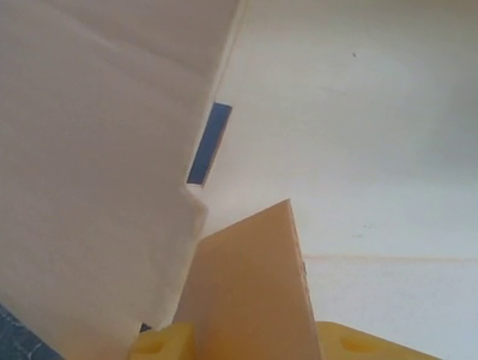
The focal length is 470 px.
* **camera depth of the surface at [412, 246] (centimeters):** 15
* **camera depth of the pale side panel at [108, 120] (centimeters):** 6
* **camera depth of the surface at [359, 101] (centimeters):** 11
